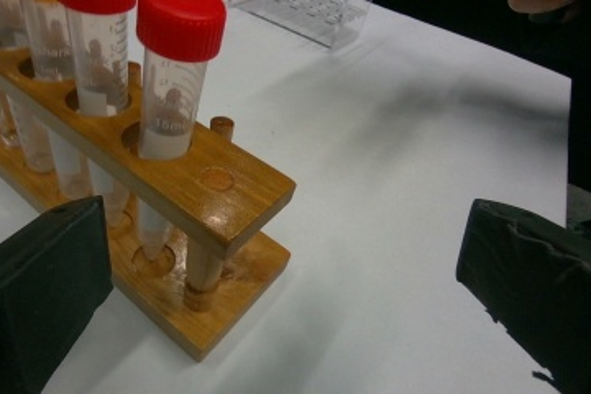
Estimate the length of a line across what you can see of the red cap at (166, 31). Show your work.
Real span ≈ 2.0 cm
Opposite edges: (137, 31), (222, 31)
Span in the image = 222 − 137 = 85 px
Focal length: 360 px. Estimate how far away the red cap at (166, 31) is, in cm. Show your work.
Depth = focal length × real span / span in the image = 360 × 2.0 / 85 = 8.5 cm
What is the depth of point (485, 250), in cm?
7.6
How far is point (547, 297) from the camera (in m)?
0.063
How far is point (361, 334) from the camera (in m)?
0.172
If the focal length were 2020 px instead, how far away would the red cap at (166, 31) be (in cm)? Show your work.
Depth = focal length × real span / span in the image = 2020 × 2.0 / 85 = 47.5 cm
